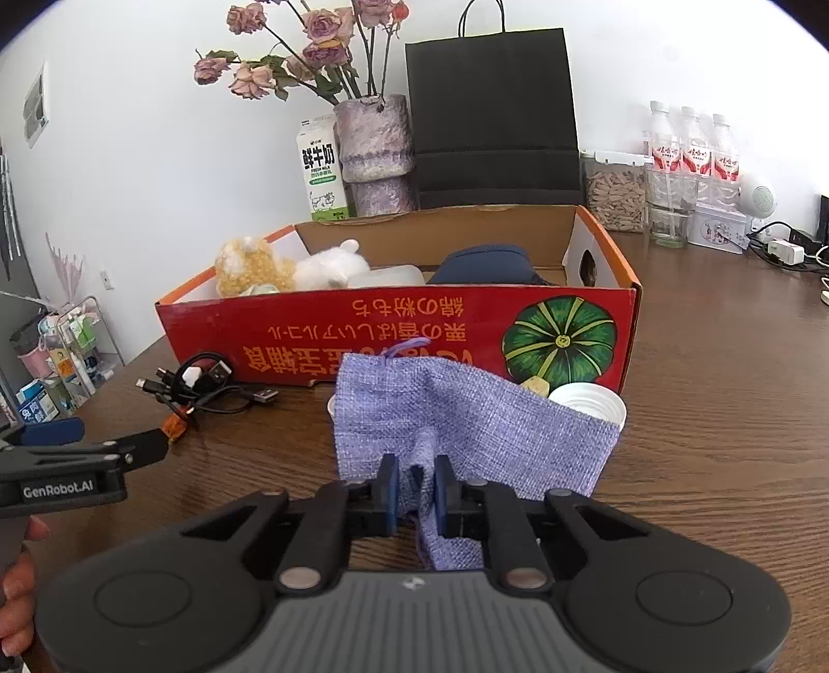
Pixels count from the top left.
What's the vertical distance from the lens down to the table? 5.5in
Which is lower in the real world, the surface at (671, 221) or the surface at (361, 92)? the surface at (671, 221)
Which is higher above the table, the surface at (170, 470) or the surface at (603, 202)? the surface at (603, 202)
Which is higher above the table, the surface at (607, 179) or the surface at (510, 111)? the surface at (510, 111)
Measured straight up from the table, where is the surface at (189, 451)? 0.0in
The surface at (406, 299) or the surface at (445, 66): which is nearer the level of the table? the surface at (406, 299)
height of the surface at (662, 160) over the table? 4.9in
